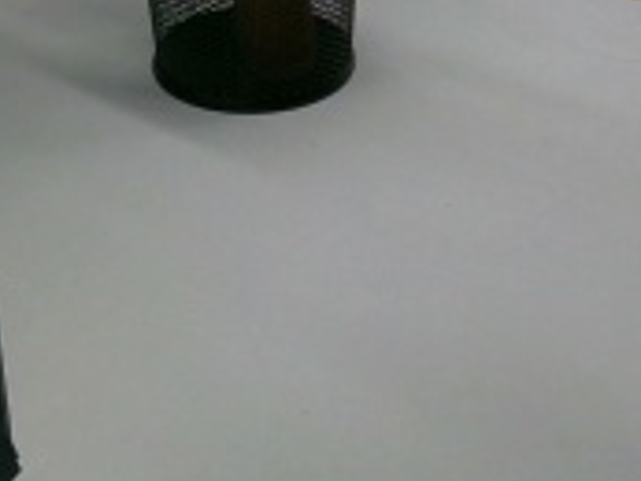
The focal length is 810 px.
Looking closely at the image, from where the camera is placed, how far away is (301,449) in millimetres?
189

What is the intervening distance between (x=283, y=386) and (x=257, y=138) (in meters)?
0.117

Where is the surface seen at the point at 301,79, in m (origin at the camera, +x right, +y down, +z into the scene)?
(-0.007, -0.061, 0.307)

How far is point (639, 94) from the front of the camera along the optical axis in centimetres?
32.1

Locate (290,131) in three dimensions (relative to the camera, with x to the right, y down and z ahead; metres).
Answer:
(-0.011, -0.040, 0.298)

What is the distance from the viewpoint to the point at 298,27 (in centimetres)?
29.4

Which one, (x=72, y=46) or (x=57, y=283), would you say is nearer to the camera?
(x=57, y=283)

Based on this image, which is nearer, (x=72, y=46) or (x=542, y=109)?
(x=542, y=109)

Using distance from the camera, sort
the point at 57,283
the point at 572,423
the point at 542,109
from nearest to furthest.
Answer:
the point at 572,423
the point at 57,283
the point at 542,109

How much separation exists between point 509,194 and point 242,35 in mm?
110

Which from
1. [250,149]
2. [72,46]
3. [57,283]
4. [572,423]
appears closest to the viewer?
[572,423]

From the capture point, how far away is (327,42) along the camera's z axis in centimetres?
30.6

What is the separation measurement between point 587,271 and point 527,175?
5.0 centimetres

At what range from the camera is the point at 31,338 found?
0.706 feet

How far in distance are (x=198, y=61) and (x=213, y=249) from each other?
91 millimetres

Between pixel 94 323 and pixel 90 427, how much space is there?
36 millimetres

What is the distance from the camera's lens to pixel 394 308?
8.91 inches

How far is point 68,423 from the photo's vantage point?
0.193 metres

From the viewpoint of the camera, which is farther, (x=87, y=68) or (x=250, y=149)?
(x=87, y=68)

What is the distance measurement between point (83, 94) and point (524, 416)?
213 mm

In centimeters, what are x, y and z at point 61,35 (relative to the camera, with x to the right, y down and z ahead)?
(-11.6, -9.1, 35.8)

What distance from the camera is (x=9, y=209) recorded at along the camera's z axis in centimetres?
25.9

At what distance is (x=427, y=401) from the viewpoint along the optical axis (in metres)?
0.201
